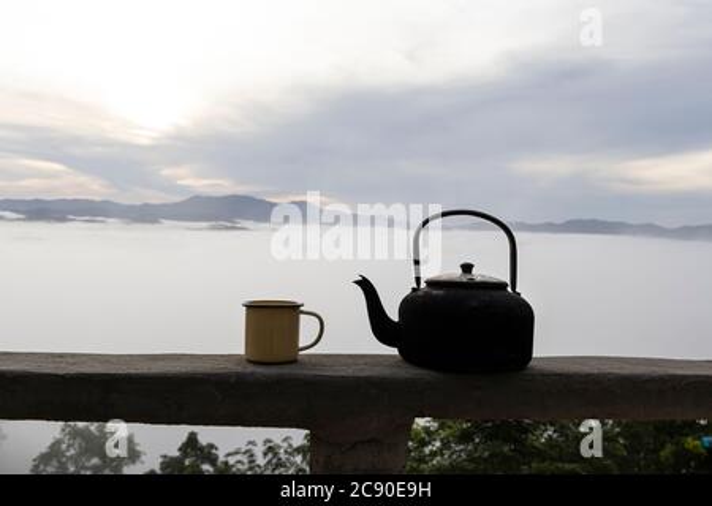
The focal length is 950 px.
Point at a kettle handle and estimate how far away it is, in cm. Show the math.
Pixel: (467, 214)
Edges: (413, 236), (516, 247)
Apparent size = √((516 - 413)² + (247 - 236)²) = 104 px
Physical size ≈ 14.6 cm
Distance from the camera = focal length × physical size / apparent size = 950 × 14.6 / 104 = 133.4 cm
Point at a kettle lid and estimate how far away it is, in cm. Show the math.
Pixel: (465, 280)
Edges: (427, 279), (508, 285)
Apparent size = √((508 - 427)² + (285 - 279)²) = 81 px
Physical size ≈ 11.0 cm
Distance from the camera = focal length × physical size / apparent size = 950 × 11.0 / 81 = 129.0 cm
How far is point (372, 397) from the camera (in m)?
1.28
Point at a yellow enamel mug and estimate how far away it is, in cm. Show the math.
Pixel: (276, 331)
Edges: (246, 337), (323, 321)
Apparent size = √((323 - 246)² + (337 - 321)²) = 79 px
Physical size ≈ 11.0 cm
Distance from the camera = focal length × physical size / apparent size = 950 × 11.0 / 79 = 132.3 cm
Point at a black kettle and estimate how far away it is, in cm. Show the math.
Pixel: (458, 315)
Edges: (366, 305), (532, 321)
Apparent size = √((532 - 366)² + (321 - 305)²) = 167 px
Physical size ≈ 22.4 cm
Distance from the camera = focal length × physical size / apparent size = 950 × 22.4 / 167 = 127.4 cm
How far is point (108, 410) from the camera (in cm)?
126.6
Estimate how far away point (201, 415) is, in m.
1.27
